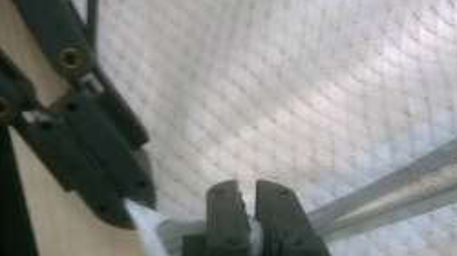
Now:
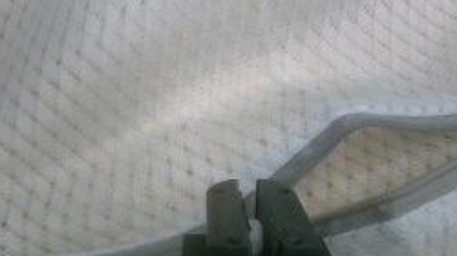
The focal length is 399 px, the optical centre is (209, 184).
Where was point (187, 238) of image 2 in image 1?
on the gripper
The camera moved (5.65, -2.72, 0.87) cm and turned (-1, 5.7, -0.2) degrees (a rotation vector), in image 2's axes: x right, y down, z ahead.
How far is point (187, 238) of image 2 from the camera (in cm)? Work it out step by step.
Match in image 1: it moves with the camera, so can't triangulate
Depth by eye ≈ 8.5 cm
